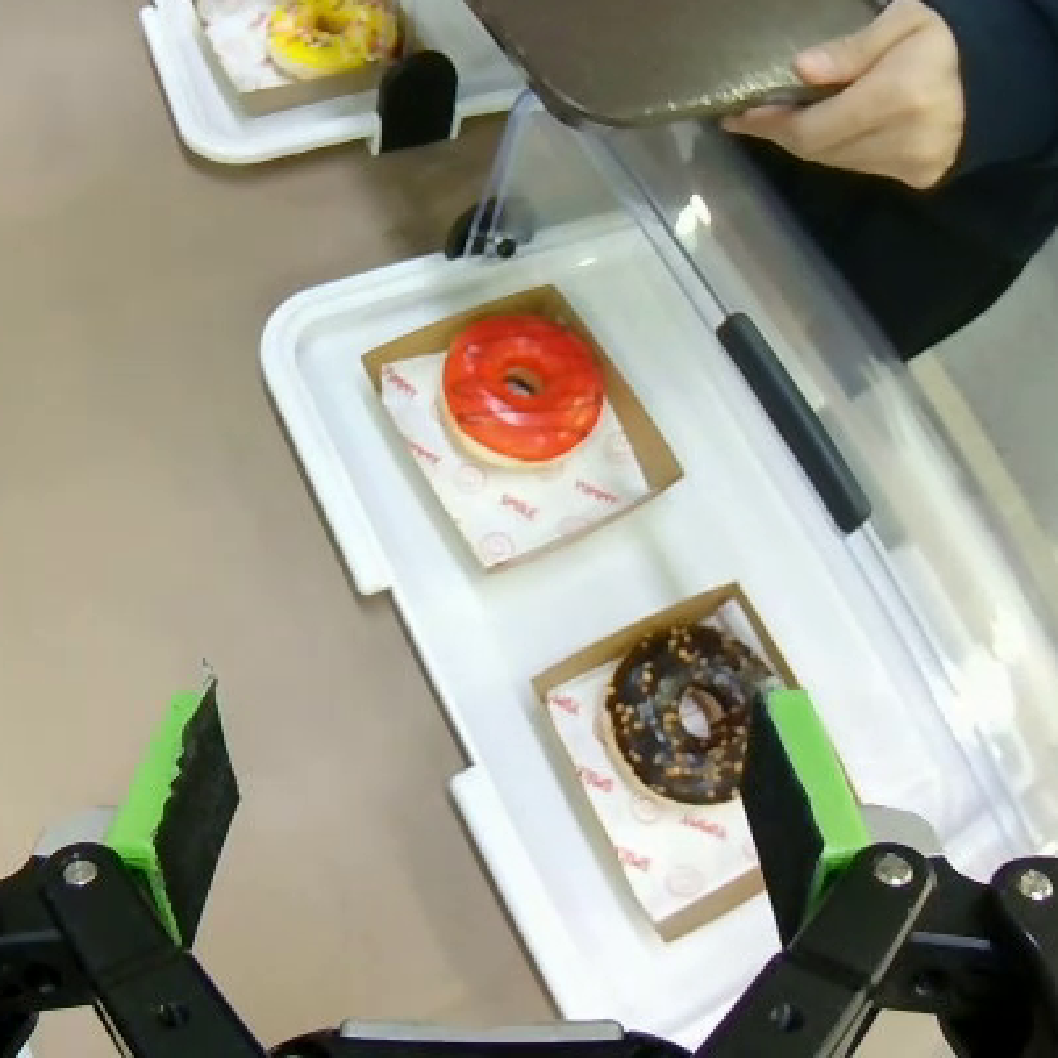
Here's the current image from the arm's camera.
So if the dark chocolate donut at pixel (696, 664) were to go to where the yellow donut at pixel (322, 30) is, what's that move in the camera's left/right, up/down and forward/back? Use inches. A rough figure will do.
left by 9 inches; up by 16 inches; forward by 7 inches
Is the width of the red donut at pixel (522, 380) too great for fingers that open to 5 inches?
nope
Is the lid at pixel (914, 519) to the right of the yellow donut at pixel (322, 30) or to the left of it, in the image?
right
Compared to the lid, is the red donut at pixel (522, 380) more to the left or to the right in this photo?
left
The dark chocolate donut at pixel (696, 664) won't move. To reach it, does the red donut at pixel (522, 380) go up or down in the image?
down
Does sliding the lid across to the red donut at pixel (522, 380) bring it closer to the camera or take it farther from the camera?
farther
